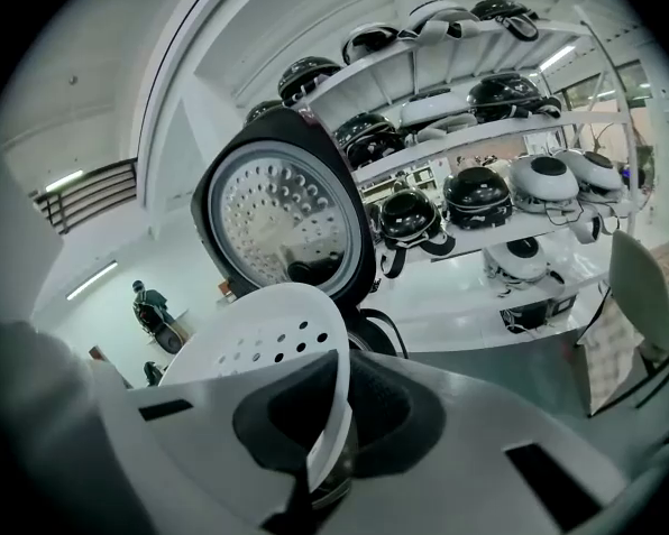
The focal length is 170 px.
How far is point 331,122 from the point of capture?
904mm

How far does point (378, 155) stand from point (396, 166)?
0.287 ft

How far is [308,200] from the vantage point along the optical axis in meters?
0.18

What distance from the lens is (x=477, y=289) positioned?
847mm

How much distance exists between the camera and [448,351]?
35.83 inches

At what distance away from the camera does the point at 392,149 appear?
59.1 cm

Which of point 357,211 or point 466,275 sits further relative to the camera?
point 466,275

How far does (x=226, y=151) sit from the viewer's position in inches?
6.46

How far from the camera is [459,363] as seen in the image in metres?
0.83

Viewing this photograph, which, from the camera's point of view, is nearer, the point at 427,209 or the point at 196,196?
the point at 196,196

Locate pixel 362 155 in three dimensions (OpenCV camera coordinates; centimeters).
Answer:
(10.7, -45.7, 60.8)

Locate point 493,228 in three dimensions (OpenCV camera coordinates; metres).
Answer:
(0.698, -0.177, 0.564)

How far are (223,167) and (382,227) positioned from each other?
32.64 inches

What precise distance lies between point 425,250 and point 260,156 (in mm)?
698

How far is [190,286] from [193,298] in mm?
294

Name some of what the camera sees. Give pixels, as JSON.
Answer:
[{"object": "tray", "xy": [262, 335]}]

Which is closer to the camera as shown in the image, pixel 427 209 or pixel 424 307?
pixel 427 209

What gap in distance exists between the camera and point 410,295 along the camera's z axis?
114.1 cm
